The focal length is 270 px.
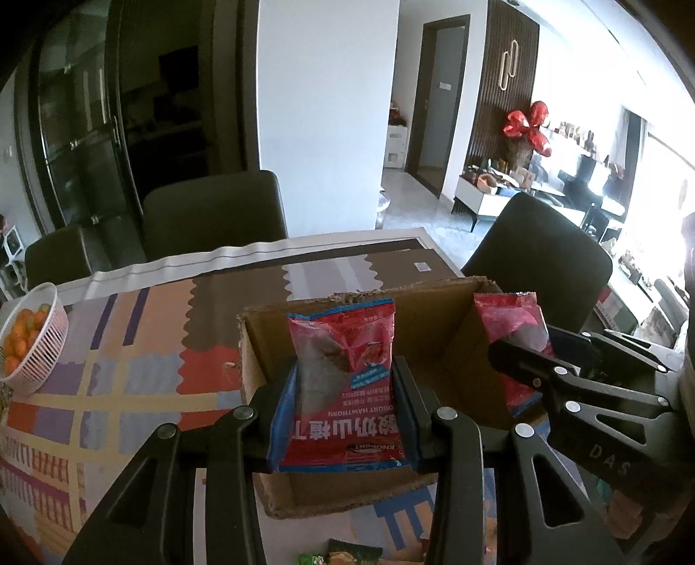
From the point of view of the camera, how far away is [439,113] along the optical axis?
8.110 ft

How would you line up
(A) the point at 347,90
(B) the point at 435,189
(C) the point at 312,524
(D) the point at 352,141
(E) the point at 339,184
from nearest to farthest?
(C) the point at 312,524, (A) the point at 347,90, (D) the point at 352,141, (E) the point at 339,184, (B) the point at 435,189

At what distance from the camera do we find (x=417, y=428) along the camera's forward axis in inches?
2.78

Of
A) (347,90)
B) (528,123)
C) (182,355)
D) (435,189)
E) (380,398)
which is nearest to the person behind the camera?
(380,398)

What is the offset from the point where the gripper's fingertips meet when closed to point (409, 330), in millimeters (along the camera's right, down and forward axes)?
(66, 0, 130)

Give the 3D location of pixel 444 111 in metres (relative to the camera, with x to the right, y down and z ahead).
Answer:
(1.156, -2.119, 2.390)

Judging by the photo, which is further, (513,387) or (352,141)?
(352,141)

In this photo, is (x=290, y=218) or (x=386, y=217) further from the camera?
(x=386, y=217)

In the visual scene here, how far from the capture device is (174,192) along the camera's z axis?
1.681 feet

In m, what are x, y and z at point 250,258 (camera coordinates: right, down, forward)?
(-0.179, -0.070, 0.483)

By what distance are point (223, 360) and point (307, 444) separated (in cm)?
27.2

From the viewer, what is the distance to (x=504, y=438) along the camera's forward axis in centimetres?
6.3

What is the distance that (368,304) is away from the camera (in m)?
0.126

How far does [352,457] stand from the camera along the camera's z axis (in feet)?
0.295

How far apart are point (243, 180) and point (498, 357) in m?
0.613

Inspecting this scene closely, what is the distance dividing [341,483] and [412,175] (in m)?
3.531

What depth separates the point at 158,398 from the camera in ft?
0.876

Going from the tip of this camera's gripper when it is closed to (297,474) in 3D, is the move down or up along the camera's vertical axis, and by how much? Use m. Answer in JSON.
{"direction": "down", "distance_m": 0.147}

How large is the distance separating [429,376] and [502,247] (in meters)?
0.530

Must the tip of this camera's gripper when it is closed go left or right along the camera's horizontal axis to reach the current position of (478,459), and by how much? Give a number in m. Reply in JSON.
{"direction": "right", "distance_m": 0.035}

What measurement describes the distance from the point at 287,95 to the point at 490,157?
2.006 m

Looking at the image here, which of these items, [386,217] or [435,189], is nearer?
[386,217]

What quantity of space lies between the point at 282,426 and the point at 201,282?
0.428 m

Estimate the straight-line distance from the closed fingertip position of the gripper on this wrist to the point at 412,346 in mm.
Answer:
176

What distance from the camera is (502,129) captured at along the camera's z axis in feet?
5.807

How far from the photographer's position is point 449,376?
0.310 meters

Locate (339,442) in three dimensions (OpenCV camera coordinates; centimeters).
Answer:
(-0.2, 5.7, 9.2)
